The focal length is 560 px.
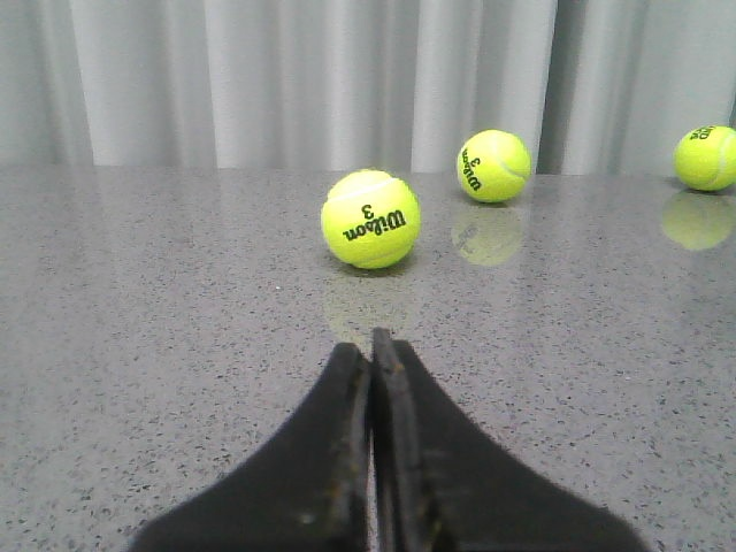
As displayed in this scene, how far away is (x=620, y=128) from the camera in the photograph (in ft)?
2.209

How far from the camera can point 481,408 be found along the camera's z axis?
259 millimetres

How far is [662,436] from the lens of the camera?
241 mm

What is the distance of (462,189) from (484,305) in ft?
0.887

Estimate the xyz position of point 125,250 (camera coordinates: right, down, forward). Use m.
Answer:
(-0.189, 0.000, 0.442)

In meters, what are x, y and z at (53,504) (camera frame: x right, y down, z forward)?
(-0.116, 0.093, 0.208)

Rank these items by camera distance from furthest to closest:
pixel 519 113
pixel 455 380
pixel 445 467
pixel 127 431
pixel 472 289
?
pixel 519 113, pixel 472 289, pixel 455 380, pixel 127 431, pixel 445 467

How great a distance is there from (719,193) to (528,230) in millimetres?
244

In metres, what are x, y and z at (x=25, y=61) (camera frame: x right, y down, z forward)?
(-0.393, -0.217, 0.651)

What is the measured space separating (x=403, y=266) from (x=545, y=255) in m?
0.110

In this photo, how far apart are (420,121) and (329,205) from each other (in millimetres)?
303

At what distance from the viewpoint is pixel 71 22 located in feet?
2.032

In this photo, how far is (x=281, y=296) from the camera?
366 mm

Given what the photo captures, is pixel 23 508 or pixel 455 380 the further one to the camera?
pixel 455 380

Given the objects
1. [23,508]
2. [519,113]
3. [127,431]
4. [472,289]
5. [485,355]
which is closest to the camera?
[23,508]

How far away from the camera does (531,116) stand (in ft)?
2.105

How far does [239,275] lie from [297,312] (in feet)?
0.235

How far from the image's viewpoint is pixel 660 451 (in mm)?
233

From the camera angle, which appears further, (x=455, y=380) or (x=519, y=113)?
(x=519, y=113)

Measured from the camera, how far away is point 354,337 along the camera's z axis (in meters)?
0.317

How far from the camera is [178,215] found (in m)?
0.520

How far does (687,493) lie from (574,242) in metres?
0.265

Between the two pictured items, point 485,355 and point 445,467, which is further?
point 485,355
